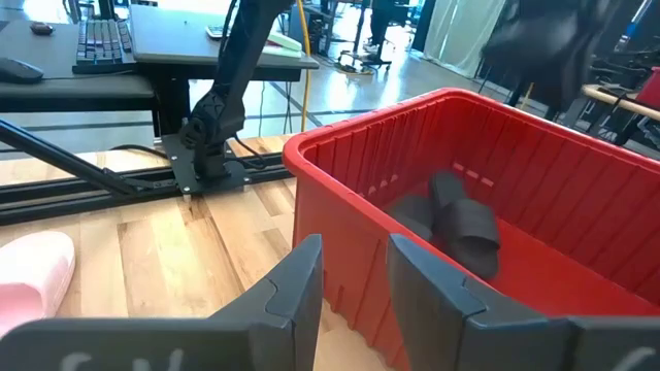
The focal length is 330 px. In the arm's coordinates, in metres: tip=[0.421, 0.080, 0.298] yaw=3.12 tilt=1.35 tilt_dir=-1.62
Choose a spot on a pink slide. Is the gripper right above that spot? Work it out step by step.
Pink slide: at (37, 261)
Where the gripper would land: below the picture
Error right in the picture ≈ -0.315 m
Error up in the picture ≈ 0.184 m
Picture right, in the arm's axes = (cos(yaw), sin(yaw)) = (cos(3.12), sin(3.12)) = (-1.000, 0.022)
Picture up, in the arm's axes = (-sin(yaw), cos(yaw)) = (-0.022, -1.000)
Move = error right × picture right + error up × picture up = -0.315 × (-1.000, 0.022) + 0.184 × (-0.022, -1.000) = (0.311, -0.191) m
Goal = tip + move = (0.421, 0.080) + (0.311, -0.191) = (0.732, -0.111) m
Length of the move = √(0.311² + (-0.191)²) = 0.365 m
Lined up (within 0.02 m)? 0.365 ≥ 0.02, so no
